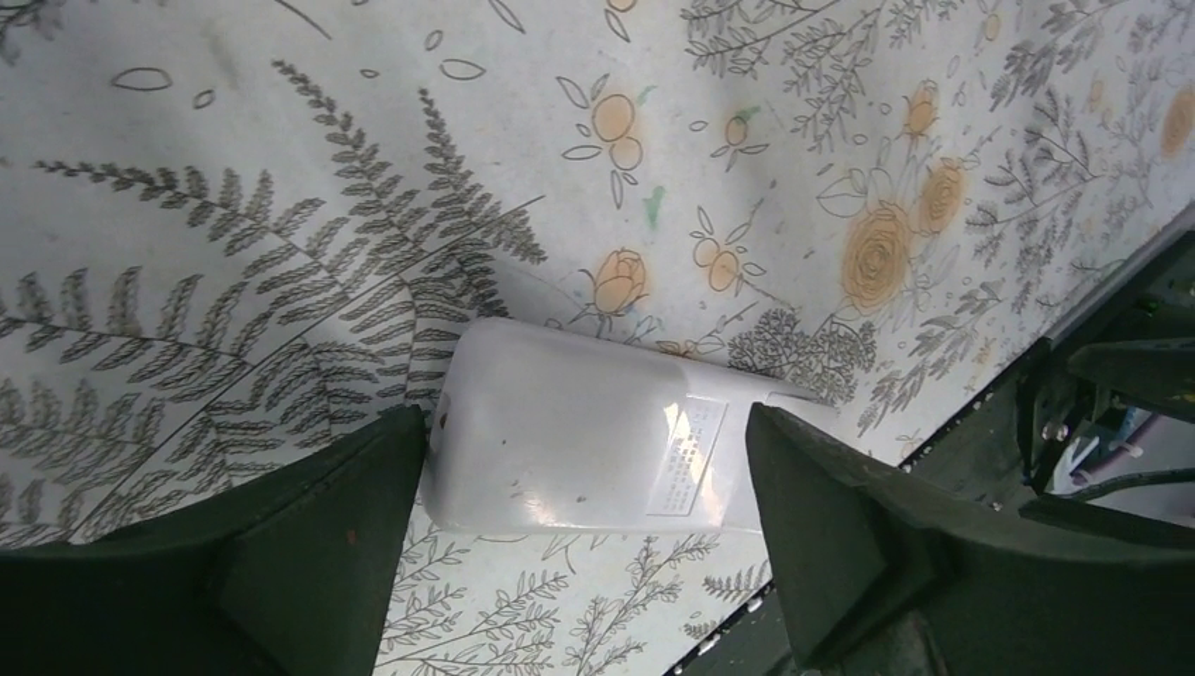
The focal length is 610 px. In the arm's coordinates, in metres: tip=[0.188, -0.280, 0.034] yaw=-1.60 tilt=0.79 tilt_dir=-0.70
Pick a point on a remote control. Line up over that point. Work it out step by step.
Remote control: at (592, 448)
Spot straight below the gripper: (577, 411)
Gap right in the picture ≈ 0.004 m
Gap up in the picture ≈ -0.012 m
Picture right, in the arm's axes = (cos(yaw), sin(yaw)) = (cos(-1.60), sin(-1.60)) = (-0.029, -1.000)
Picture up, in the arm's axes = (-sin(yaw), cos(yaw)) = (1.000, -0.029)
Move = gap right × picture right + gap up × picture up = 0.004 × (-0.029, -1.000) + (-0.012) × (1.000, -0.029) = (-0.012, -0.004) m
Goal = tip + move = (0.188, -0.280) + (-0.012, -0.004) = (0.176, -0.284) m
Length of the move = √((-0.012)² + (-0.004)²) = 0.013 m
Lined up already (within 0.02 m)? 0.013 < 0.02, so yes
